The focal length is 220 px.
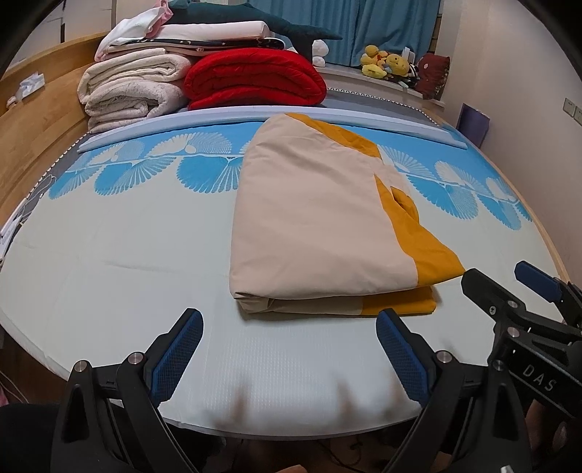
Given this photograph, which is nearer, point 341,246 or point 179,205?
point 341,246

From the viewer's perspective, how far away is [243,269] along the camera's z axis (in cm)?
22.4

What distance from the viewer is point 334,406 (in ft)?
0.66

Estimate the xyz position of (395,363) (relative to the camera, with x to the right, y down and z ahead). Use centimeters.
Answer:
(5.1, 5.6, 8.8)

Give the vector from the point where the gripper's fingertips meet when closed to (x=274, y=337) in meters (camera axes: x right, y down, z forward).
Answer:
(-0.018, 0.074, 0.119)

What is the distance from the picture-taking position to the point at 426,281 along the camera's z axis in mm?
224

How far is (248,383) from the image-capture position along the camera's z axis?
0.21 metres

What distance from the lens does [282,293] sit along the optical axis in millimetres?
214

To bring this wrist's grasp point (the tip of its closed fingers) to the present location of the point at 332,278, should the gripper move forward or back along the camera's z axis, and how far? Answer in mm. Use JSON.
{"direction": "forward", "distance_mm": 87}

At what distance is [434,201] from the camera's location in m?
0.47

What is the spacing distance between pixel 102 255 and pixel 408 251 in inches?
19.47

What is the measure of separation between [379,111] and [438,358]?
121.1cm

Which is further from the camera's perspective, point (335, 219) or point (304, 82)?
point (304, 82)

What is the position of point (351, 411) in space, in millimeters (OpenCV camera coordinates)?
(69, 186, 196)

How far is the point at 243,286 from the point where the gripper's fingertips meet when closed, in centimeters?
9.6

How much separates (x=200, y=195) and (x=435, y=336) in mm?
478

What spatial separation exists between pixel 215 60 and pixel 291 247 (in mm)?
821

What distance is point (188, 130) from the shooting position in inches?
25.02

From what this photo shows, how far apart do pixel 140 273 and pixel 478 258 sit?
656 mm

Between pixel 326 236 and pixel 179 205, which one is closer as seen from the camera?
pixel 326 236

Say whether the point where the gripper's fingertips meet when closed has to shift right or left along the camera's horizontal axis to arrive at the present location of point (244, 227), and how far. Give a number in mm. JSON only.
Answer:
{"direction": "left", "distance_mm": 52}

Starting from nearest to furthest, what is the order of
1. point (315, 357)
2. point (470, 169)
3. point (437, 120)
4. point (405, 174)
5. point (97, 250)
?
point (315, 357)
point (97, 250)
point (405, 174)
point (470, 169)
point (437, 120)

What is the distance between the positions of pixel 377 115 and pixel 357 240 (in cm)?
88.2

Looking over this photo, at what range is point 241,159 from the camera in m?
0.50

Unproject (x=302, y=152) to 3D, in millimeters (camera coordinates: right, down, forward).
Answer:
(21, -154, 343)

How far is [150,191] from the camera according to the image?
0.42 meters

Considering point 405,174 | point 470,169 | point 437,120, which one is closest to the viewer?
point 405,174
